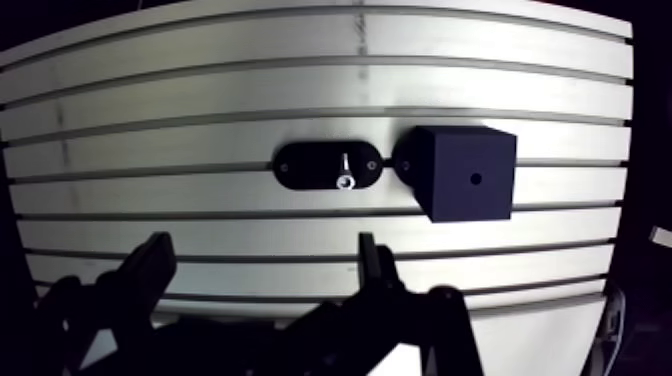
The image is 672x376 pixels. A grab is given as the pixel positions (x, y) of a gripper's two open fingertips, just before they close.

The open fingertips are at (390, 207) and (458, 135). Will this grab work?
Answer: No

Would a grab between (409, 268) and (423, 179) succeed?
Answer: No

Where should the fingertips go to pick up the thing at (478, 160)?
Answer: [[422, 217], [433, 122]]

